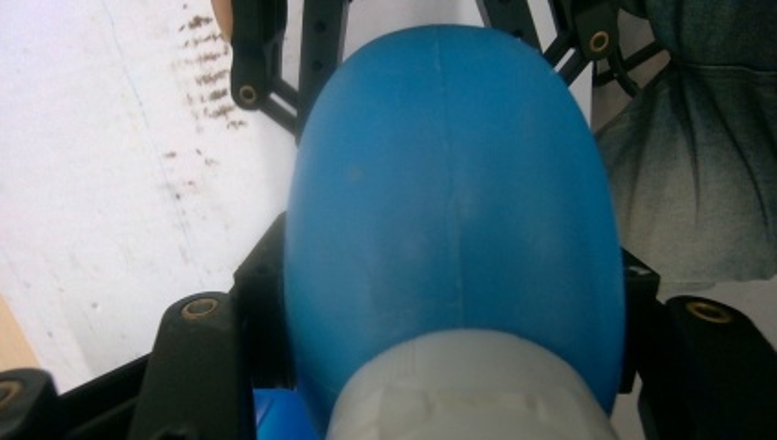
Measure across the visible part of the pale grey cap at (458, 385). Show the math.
True size ≈ 3.4 cm
Endpoints: (347, 385), (585, 385)
Size in pixels = 585 - 347 = 238 px
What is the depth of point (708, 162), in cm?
35.1
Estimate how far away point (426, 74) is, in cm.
7.2
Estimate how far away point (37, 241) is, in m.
0.33
